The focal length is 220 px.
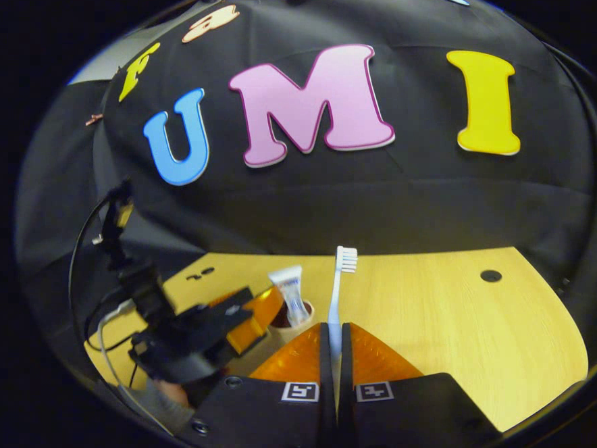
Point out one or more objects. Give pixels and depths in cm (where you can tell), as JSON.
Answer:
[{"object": "cup", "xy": [282, 320]}, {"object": "desktop", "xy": [474, 330], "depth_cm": 21.7}, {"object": "toothbrush", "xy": [334, 314]}, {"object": "toothpaste", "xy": [292, 293]}]

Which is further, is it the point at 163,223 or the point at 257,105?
the point at 163,223

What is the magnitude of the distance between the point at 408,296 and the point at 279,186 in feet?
1.37

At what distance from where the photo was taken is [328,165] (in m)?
0.46

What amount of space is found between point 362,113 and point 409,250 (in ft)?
1.30

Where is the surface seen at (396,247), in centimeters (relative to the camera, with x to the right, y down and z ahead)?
(25.1, 7.0, 51.8)

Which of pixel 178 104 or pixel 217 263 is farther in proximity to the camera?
pixel 217 263

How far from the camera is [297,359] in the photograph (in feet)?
0.28

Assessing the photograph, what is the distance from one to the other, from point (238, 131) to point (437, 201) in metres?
0.52

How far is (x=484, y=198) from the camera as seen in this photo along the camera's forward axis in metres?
0.35

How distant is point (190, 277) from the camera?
71.6cm

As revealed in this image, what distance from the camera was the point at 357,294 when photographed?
1.386ft

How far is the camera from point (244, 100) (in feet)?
1.45

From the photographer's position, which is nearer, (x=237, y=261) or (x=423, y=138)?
(x=423, y=138)

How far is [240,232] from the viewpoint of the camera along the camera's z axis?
0.70 metres

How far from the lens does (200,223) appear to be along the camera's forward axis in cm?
74.2

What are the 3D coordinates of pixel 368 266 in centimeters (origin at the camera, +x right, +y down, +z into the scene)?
(17.7, 12.4, 52.3)

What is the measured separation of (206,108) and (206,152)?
146 mm
